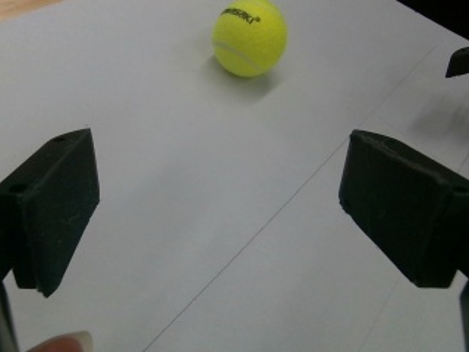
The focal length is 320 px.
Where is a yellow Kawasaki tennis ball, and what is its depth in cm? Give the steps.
Pixel: (249, 33)
Edges: (213, 38), (286, 38)
Size in pixels = 286 − 213 = 73 px
Actual size ≈ 6.3 cm
Distance = focal length × actual size / size in pixels = 320 × 6.3 / 73 = 27.6 cm
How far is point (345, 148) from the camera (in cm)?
28.4
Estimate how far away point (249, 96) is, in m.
0.297
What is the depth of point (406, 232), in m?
0.078
